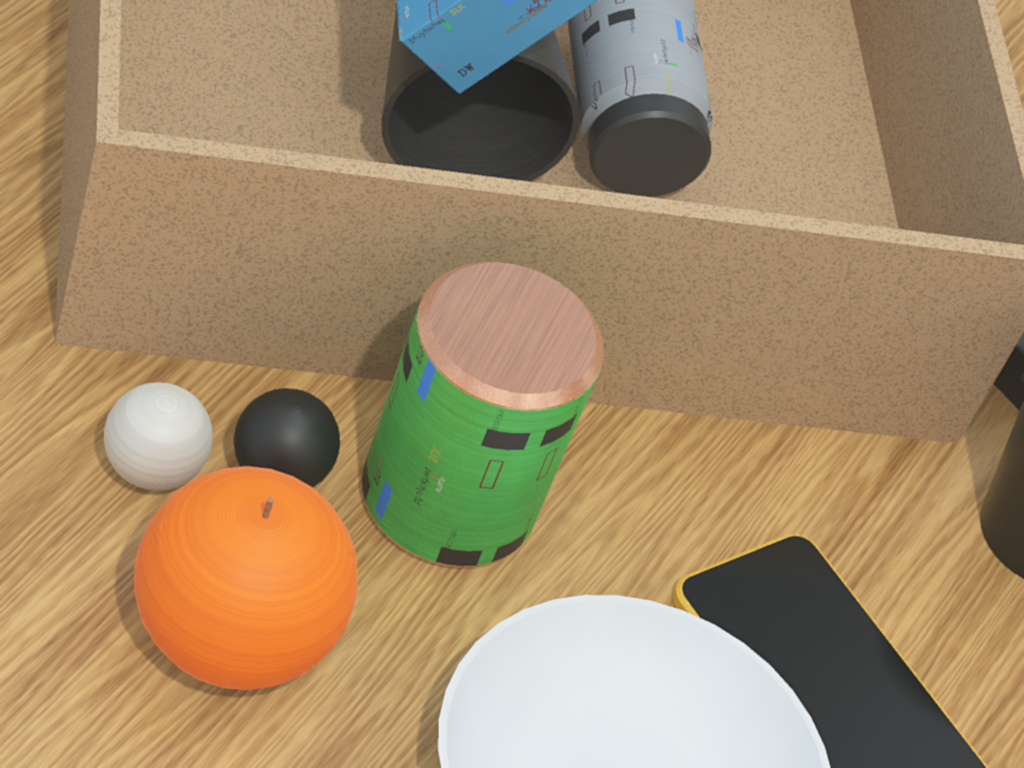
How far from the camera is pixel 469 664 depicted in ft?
3.573

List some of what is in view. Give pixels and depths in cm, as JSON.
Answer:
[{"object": "can", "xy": [480, 413], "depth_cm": 108.4}]

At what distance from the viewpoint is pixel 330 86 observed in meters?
1.317

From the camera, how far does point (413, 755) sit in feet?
3.597

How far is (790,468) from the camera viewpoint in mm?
1241

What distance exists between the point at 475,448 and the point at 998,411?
30.6 centimetres

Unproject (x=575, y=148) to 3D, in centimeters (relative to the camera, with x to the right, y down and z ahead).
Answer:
(2.9, -10.9, 133.2)

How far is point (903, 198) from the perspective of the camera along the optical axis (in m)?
1.350

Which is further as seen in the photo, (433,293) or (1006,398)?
(1006,398)

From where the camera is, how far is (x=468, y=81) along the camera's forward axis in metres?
1.206

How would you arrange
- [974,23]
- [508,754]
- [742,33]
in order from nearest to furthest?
[508,754] < [974,23] < [742,33]

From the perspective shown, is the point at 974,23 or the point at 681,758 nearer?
the point at 681,758

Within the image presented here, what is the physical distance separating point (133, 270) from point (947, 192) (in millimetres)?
381

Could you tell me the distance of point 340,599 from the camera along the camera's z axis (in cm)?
106.3

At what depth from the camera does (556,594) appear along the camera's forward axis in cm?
116.4

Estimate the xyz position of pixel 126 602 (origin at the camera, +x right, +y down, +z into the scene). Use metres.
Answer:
(-0.149, 0.084, 1.108)

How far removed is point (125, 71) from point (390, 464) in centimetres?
26.4

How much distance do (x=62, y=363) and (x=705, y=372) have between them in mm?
271
